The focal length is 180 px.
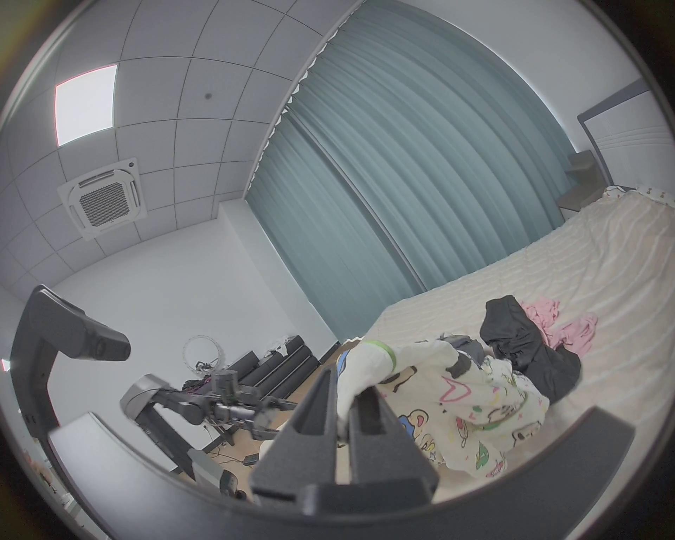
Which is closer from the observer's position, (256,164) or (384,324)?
(384,324)

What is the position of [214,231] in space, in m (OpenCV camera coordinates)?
(-2.041, -0.651, 2.653)

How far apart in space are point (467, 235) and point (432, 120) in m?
0.923

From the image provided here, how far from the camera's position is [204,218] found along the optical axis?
2.559 m

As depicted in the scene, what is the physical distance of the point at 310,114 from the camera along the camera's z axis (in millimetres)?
1557

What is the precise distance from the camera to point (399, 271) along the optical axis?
5.566 feet

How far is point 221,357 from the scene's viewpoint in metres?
2.002

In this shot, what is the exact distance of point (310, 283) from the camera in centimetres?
257.7

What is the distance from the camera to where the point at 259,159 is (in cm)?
225.8

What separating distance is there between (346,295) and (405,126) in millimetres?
1870

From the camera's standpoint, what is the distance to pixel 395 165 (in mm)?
1342

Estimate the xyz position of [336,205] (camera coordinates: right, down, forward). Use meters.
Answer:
(-0.003, -0.673, 1.835)

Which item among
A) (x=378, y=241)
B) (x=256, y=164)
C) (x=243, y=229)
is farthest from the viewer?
(x=243, y=229)

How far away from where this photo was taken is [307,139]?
1709 mm

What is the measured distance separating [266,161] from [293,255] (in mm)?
1403

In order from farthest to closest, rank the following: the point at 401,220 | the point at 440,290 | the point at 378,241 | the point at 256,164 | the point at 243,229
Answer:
the point at 243,229
the point at 256,164
the point at 378,241
the point at 401,220
the point at 440,290

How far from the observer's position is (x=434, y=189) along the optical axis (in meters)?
1.245

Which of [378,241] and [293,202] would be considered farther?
[293,202]

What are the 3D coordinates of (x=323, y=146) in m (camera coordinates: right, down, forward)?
(-0.135, -1.262, 1.638)

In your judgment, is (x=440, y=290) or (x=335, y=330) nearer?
(x=440, y=290)

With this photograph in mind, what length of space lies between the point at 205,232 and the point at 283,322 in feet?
6.400

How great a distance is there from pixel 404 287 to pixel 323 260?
3.384 ft

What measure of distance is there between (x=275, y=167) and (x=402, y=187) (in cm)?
171.4
